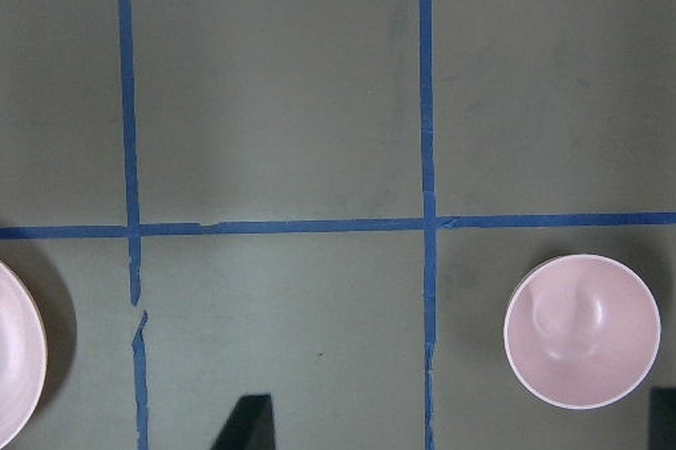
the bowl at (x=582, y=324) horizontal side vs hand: right
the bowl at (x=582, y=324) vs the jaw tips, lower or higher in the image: higher
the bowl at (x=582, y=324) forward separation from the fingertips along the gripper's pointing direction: 35.0 centimeters
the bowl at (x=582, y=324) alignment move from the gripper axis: right 12.8 centimeters; down 9.7 centimeters
